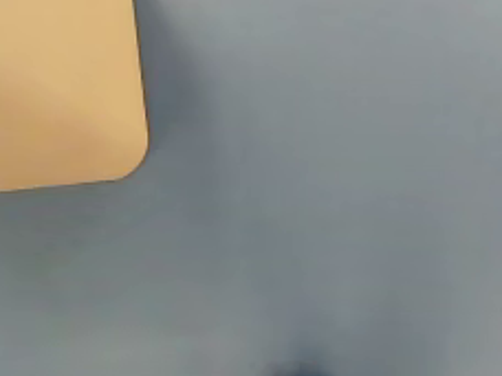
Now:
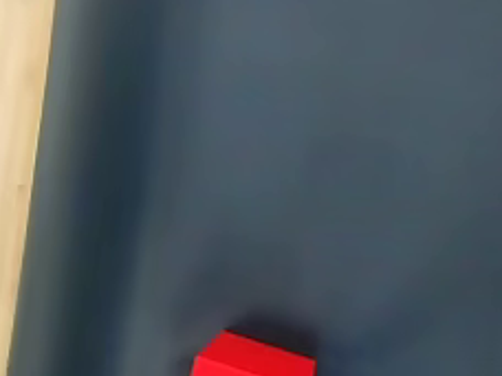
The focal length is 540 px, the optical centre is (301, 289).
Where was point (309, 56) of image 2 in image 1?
out of view
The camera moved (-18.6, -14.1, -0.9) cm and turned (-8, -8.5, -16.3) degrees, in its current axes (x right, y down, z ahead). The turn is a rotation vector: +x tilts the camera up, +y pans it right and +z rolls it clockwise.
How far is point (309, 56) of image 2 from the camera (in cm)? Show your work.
Same point in image 1: out of view, so can't triangulate
Estimated depth ≈ 14.4 cm
